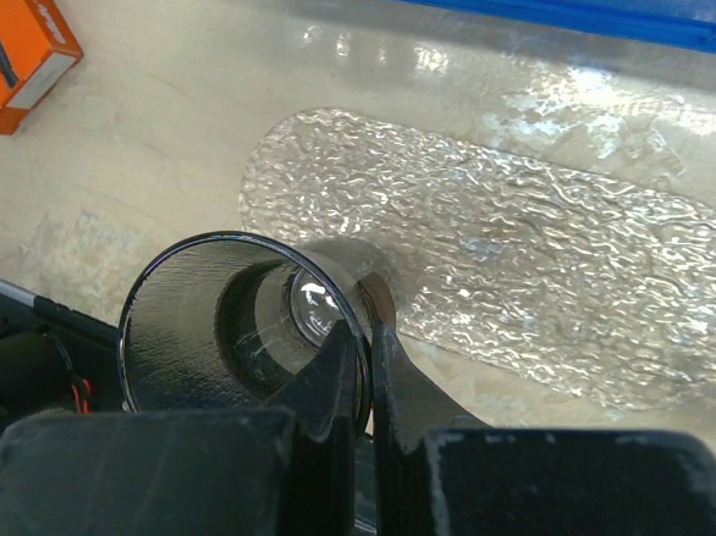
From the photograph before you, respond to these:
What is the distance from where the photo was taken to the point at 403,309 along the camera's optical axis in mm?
288

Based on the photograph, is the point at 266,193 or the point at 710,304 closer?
the point at 710,304

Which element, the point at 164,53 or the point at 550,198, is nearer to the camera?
the point at 550,198

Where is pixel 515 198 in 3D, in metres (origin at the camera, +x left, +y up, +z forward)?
(-0.084, 0.037, 0.255)

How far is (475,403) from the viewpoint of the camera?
285mm

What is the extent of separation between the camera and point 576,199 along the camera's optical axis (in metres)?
0.245

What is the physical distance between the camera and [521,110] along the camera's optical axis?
246 millimetres

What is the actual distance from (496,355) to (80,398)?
0.325 m

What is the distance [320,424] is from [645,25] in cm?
22.9

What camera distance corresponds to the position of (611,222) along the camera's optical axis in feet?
0.790

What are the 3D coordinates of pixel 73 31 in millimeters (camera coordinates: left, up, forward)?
(195, 162, 333)

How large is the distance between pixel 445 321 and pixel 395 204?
7.4cm

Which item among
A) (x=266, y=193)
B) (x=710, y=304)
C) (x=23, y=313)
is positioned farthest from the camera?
(x=23, y=313)

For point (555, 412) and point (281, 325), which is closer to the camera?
point (281, 325)

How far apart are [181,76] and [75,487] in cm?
32.6

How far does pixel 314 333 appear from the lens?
0.213 m

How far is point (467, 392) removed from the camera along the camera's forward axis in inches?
11.24

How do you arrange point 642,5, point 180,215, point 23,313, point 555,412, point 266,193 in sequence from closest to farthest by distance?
point 642,5
point 555,412
point 266,193
point 180,215
point 23,313

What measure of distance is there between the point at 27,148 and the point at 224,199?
17.8 cm

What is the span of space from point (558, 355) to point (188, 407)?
0.645 ft

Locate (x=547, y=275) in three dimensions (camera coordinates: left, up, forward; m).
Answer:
(-0.103, -0.004, 0.256)

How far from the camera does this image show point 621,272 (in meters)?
0.244

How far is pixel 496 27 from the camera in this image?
9.54 inches
